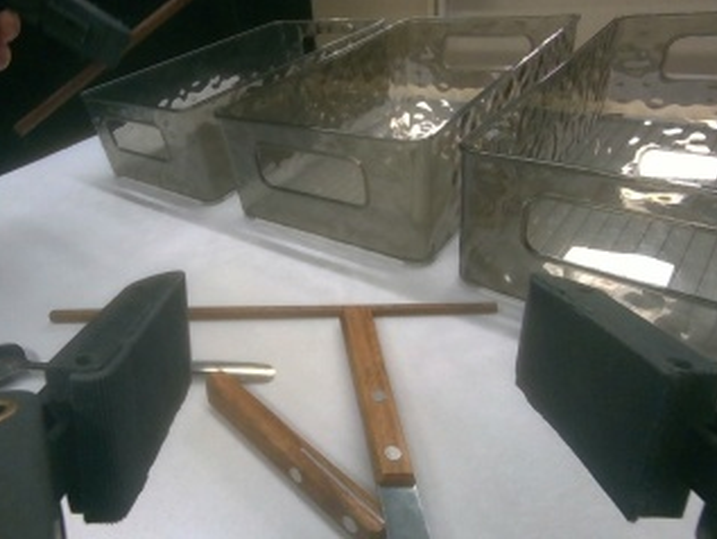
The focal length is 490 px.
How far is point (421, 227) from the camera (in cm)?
26.8
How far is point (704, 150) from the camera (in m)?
0.337
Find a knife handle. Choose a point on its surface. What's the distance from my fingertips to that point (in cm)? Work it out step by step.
Where the fingertips would meet: at (348, 296), depth: about 11.2 cm
Knife handle: at (347, 503), depth: about 16.3 cm
Ahead = object depth - fingertip depth = 16.3 - 11.2 = 5.1 cm
Right of the fingertips: about 0.4 cm
Down from the fingertips: about 7.2 cm
Distance = sqrt(ahead^2 + right^2 + down^2) = sqrt(5.1^2 + 0.4^2 + 7.2^2) = 8.8 cm
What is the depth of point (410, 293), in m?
0.265
